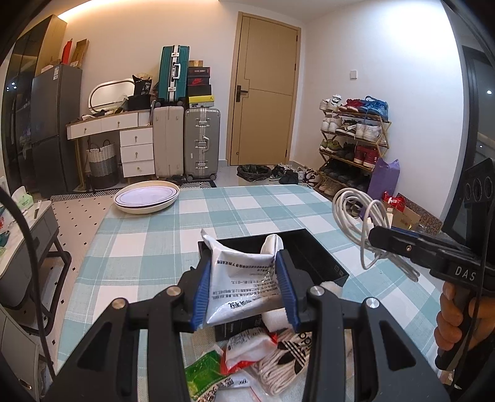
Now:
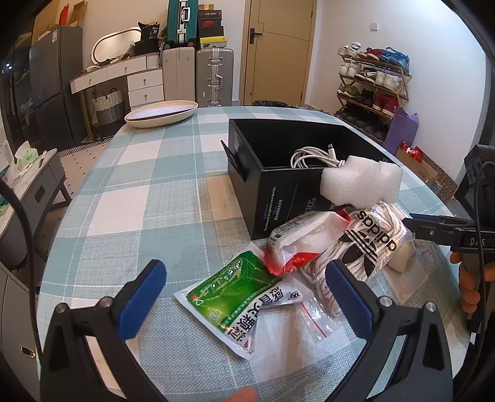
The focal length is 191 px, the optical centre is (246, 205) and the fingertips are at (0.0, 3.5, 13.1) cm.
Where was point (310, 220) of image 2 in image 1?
[250, 341]
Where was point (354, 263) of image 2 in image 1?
[287, 364]
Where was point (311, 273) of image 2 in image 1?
[257, 367]
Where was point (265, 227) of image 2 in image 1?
[225, 335]
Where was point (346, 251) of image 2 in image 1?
[282, 356]
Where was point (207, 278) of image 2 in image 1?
[184, 367]
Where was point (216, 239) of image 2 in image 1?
[190, 341]
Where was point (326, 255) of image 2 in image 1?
[267, 357]
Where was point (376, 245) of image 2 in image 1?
[306, 353]
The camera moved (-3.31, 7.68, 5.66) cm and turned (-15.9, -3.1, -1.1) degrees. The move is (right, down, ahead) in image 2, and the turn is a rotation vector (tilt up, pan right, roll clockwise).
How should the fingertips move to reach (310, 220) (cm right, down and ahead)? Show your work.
Same point in image 1: (250, 341)
Lens distortion: too large to triangulate
Depth by eye: about 12.5 cm
Right of the camera: about 4.4 cm
Down from the camera: about 1.0 cm
From the fingertips = (right, down, depth) - fingertips = (4.4, 1.0, 12.5) - (0.0, 3.5, 13.1) = (4.4, -2.5, -0.6) cm
If I closed now, would that point be between the fingertips? no
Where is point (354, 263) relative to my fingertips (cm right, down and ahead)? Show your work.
Same point in image 1: (287, 364)
Lens distortion: too large to triangulate
Depth by eye: about 12.3 cm
Right of the camera: about 8.2 cm
Down from the camera: about 4.4 cm
From the fingertips = (right, down, depth) - fingertips = (8.2, 4.4, 12.3) - (0.0, 3.5, 13.1) = (8.2, 0.9, -0.8) cm
If I closed now, would that point be between the fingertips? no
